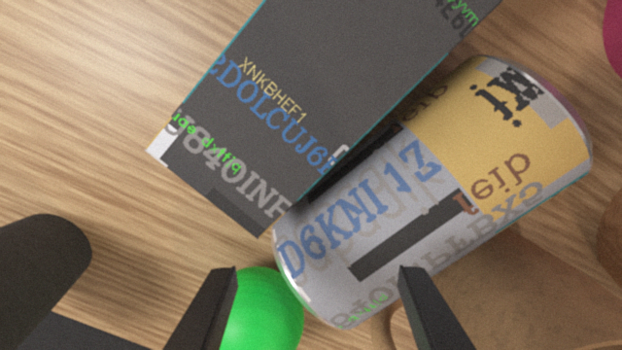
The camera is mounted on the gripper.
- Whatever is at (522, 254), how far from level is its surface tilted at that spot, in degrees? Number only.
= 86
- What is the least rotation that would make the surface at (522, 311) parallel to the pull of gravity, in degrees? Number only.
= 1
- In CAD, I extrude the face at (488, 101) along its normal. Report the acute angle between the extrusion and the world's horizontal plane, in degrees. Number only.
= 44
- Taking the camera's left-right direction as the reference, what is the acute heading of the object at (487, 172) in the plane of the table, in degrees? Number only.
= 41
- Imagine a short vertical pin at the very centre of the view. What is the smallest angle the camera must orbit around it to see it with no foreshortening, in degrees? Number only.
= 71
